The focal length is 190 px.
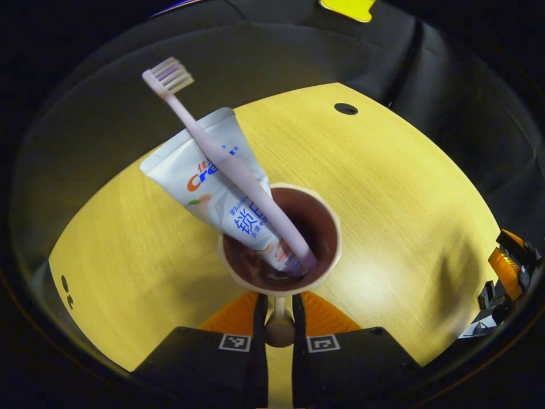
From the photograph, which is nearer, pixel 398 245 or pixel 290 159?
pixel 398 245

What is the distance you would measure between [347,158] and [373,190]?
6.6 centimetres

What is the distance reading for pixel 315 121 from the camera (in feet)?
0.918

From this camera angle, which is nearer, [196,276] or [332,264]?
[332,264]

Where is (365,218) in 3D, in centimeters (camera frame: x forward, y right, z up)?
(19.8, 11.2, -1.9)

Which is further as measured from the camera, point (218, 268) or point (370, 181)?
point (370, 181)

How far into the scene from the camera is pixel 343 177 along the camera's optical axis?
0.225m

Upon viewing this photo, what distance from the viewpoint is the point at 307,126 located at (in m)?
0.273

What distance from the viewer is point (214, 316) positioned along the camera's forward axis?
0.270 ft

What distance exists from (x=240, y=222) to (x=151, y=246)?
0.180 meters

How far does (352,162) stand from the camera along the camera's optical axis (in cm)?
23.7

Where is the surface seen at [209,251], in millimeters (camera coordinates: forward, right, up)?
(186, -70, -59)

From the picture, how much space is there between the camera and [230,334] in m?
0.060

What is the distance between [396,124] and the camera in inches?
11.45

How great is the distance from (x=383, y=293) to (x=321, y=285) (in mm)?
79

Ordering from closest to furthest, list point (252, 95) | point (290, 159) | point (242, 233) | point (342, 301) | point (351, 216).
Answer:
1. point (242, 233)
2. point (342, 301)
3. point (351, 216)
4. point (290, 159)
5. point (252, 95)

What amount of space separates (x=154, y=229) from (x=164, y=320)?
0.428 ft

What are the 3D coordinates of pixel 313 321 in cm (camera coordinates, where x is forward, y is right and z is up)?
(7.8, 2.1, -7.2)

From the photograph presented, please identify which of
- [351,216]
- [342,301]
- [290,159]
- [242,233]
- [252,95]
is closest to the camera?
[242,233]

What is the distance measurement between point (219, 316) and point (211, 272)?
9.9 cm

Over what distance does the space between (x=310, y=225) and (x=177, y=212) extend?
171 mm

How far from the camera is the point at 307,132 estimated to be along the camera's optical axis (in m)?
0.266

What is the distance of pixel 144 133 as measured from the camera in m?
0.212
